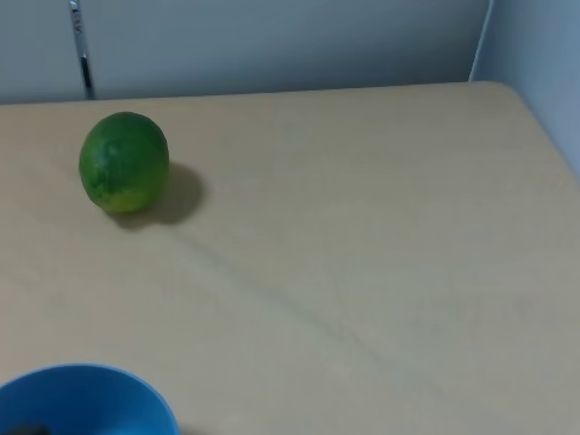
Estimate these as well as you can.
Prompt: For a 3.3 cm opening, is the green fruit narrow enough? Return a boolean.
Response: False

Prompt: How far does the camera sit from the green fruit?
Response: It's roughly 51.2 cm from the lens.

